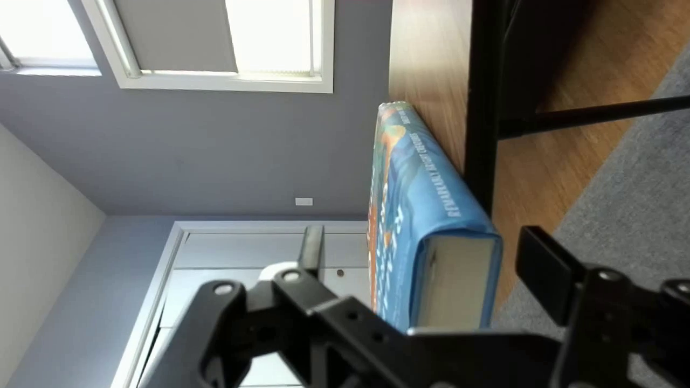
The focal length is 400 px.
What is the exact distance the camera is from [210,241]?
2.729 m

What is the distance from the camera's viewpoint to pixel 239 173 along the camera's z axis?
8.684 feet

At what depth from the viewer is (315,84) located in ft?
7.080

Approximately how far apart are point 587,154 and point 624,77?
0.288 m

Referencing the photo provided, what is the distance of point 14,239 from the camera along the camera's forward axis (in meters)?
2.189

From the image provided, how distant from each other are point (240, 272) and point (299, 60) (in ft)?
4.439

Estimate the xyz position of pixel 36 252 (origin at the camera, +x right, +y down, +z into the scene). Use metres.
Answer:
(-1.818, 0.327, 2.311)

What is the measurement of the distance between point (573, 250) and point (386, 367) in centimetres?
101.7

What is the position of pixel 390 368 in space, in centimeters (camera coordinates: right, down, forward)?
(0.8, 3.2, 7.4)

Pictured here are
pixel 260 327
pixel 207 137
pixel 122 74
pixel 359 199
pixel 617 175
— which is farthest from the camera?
pixel 359 199

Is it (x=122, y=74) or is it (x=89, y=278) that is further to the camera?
(x=89, y=278)

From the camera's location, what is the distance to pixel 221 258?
102.82 inches

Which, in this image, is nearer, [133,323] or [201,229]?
[133,323]

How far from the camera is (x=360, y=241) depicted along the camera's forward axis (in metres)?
2.857

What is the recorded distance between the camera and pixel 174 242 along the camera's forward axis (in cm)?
269.4

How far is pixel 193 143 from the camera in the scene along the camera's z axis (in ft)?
7.987

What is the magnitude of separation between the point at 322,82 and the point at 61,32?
1293mm

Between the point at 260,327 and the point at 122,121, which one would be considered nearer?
the point at 260,327

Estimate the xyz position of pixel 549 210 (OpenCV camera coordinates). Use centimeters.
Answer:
(87.6, 6.1, 172.5)

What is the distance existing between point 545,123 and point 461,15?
0.370 m

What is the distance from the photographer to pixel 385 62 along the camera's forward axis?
2.107 meters

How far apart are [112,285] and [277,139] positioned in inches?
53.99

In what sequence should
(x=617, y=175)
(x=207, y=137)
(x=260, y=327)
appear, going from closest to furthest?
(x=260, y=327) < (x=617, y=175) < (x=207, y=137)
